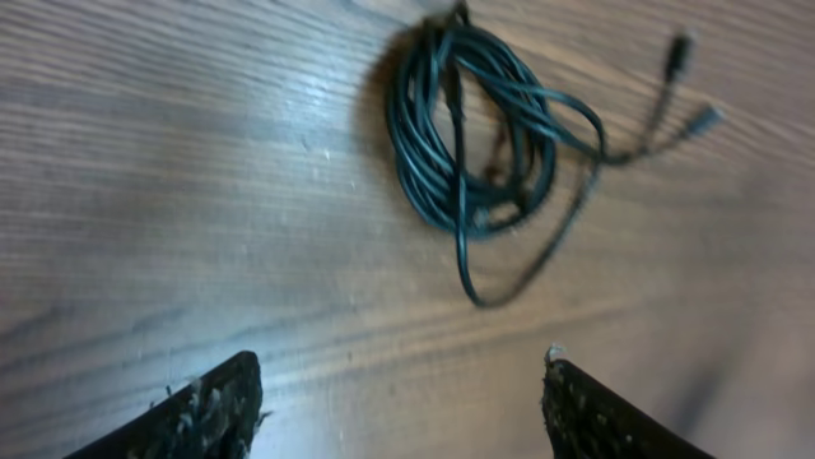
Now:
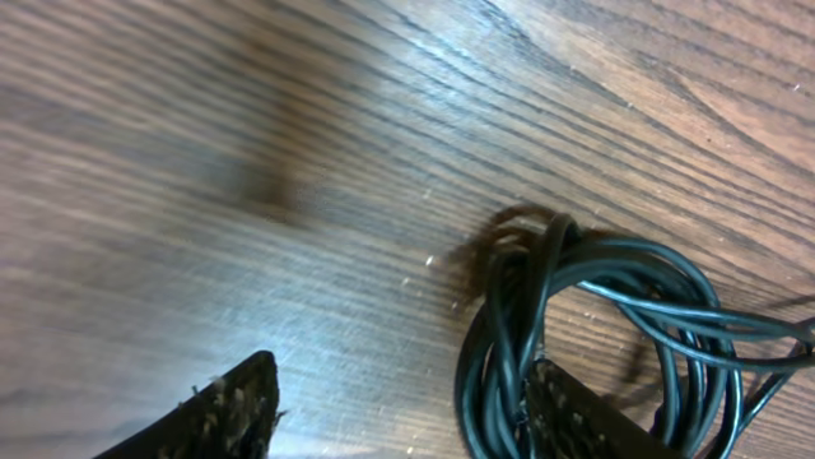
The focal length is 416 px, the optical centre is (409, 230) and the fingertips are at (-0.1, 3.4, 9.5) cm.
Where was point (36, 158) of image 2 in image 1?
[39, 127]
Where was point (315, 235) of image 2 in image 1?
[247, 150]
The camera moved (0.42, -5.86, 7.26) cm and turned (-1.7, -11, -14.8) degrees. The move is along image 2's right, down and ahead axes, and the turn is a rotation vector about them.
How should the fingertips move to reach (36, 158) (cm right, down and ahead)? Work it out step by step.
Match in image 1: (39, 127)
Lens distortion: small
Corrected for the turn = (39, 127) rotated by (1.7, 11, 14.8) degrees = (193, 57)
Parallax in x = 193 − 36 = 157 px
Pixels from centre = 193 − 409 = -216 px
Depth = (focal length × move right − pixels from centre × move ahead) / parallax = (416 × 0.42 − (-216) × 7.26) / 157 = (174.72 − (-1568.16)) / 157 = 1742.88 / 157 = 11.1 cm
Right of the camera = (x − centre x) × depth / focal length = (36 − 409) × 11.1 / 416 = -10.0 cm
Down from the camera = (y − centre y) × depth / focal length = (158 − 230) × 11.1 / 416 = -1.9 cm
Offset = (right, down, depth) − fingertips = (-10.0, -1.9, 11.1) − (-0.1, 3.4, 9.5) = (-9.9, -5.3, 1.6) cm
If I closed now, would that point be between the fingertips? no
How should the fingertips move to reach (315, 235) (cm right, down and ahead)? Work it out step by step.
Match in image 1: (247, 150)
Lens distortion: small
Corrected for the turn = (247, 150) rotated by (1.7, 11, 14.8) degrees = (358, 114)
Parallax in y = 114 − 235 = -121 px
Pixels from centre = 114 − 230 = -116 px
Depth = (focal length × move down − pixels from centre × move ahead) / parallax = (416 × (-5.86) − (-116) × 7.26) / (-121) = (-2437.76 − (-842.16)) / (-121) = -1595.6 / (-121) = 13.2 cm
Right of the camera = (x − centre x) × depth / focal length = (315 − 409) × 13.2 / 416 = -3.0 cm
Down from the camera = (y − centre y) × depth / focal length = (235 − 230) × 13.2 / 416 = 0.2 cm
Offset = (right, down, depth) − fingertips = (-3.0, 0.2, 13.2) − (-0.1, 3.4, 9.5) = (-2.9, -3.2, 3.7) cm
If I closed now, would that point be between the fingertips? no
